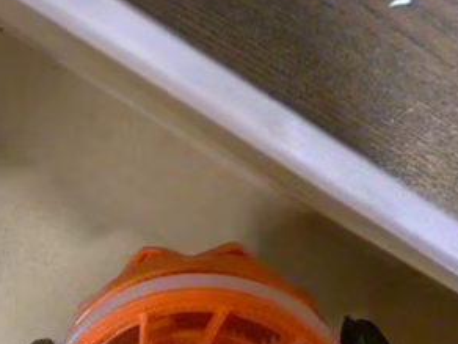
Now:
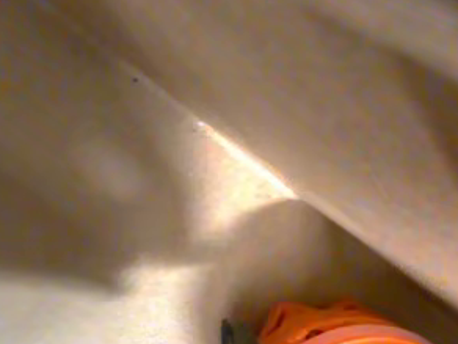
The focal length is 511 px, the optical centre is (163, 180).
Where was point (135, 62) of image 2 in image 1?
[44, 34]
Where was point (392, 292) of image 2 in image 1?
[296, 217]
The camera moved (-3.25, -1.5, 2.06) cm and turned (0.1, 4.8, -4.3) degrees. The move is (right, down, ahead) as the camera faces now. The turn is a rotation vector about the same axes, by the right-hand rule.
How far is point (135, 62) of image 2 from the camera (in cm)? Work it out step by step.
Same point in image 1: (44, 34)
Lens distortion: small
Corrected for the turn = (44, 34) rotated by (-0.1, -4.8, 4.3) degrees = (10, 21)
Shift in x = 10 - 135 = -125 px
Pixels from centre = 10 - 163 = -153 px
Depth = (focal length × move right - pixels from centre × move ahead) / shift = (511 × (-3.25) - (-153) × 2.06) / (-125) = (-1660.75 - (-315.18)) / (-125) = -1345.57 / (-125) = 10.8 cm
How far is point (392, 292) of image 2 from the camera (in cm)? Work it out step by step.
Same point in image 1: (296, 217)
Lens distortion: small
Corrected for the turn = (296, 217) rotated by (-0.1, -4.8, 4.3) degrees = (248, 225)
Shift in x = 248 - 392 = -144 px
Pixels from centre = 248 - 163 = 85 px
Depth = (focal length × move right - pixels from centre × move ahead) / shift = (511 × (-3.25) - 85 × 2.06) / (-144) = (-1660.75 - 175.1) / (-144) = -1835.85 / (-144) = 12.7 cm
